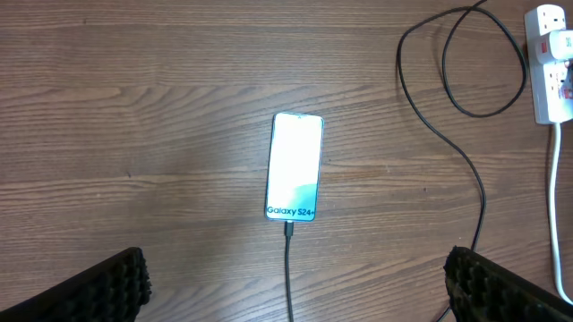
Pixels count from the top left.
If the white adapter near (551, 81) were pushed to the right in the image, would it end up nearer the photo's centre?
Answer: No.
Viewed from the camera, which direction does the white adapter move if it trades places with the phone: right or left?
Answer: Left.
